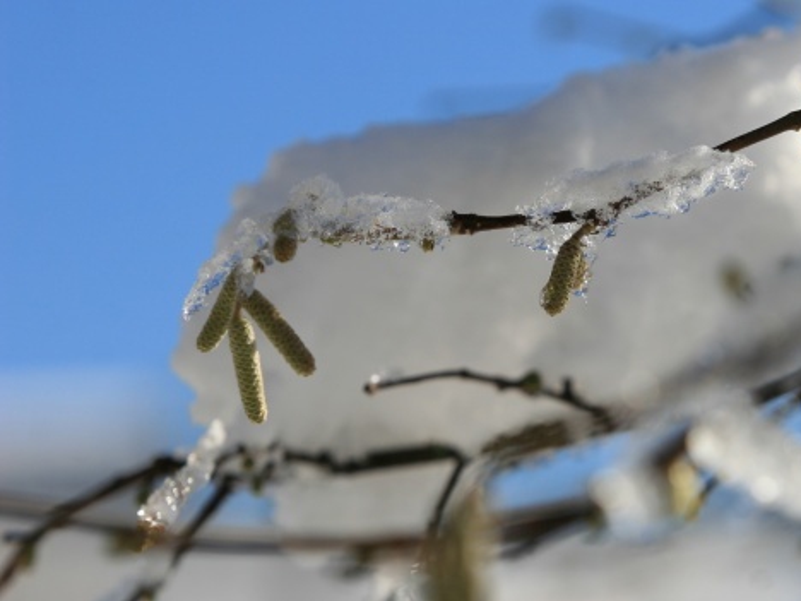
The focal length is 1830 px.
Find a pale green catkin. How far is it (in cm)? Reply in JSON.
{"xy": [247, 368], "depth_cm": 33.8}
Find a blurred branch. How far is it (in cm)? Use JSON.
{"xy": [504, 382], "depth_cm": 43.4}
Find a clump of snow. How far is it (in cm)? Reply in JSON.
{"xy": [326, 228], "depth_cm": 33.0}
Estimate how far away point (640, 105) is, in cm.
44.6
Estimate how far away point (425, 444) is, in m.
0.46
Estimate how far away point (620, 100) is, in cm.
45.0
